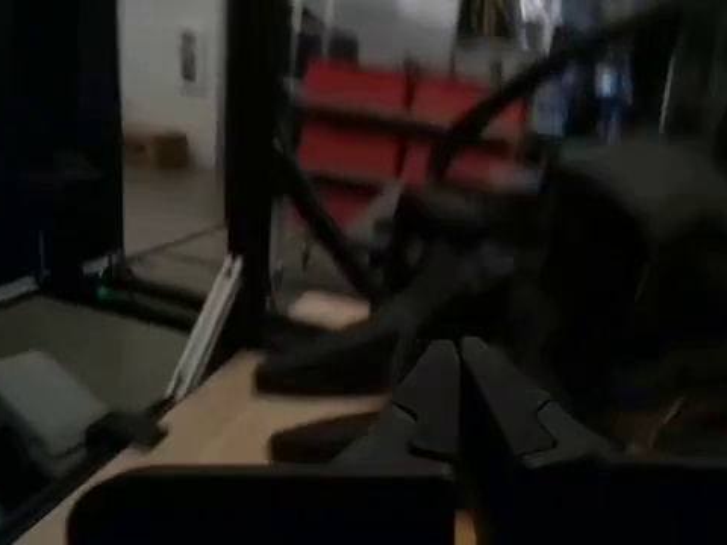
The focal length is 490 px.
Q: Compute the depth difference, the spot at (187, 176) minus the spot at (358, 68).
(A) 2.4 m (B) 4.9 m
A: (A)
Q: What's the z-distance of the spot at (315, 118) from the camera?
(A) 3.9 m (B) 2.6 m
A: (B)
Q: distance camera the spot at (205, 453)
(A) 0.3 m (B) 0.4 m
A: (B)
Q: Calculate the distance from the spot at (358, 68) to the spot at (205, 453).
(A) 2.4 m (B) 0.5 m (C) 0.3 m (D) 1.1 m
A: (A)
